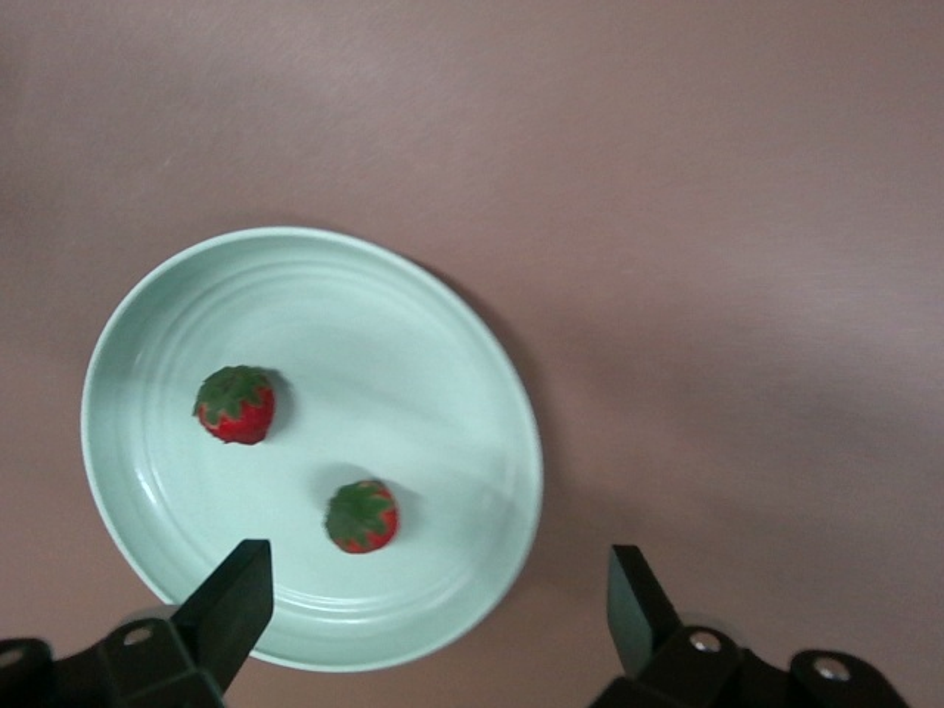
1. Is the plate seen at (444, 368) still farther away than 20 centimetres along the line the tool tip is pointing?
No
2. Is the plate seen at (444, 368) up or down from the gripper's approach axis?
Up
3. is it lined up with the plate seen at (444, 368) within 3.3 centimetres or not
No
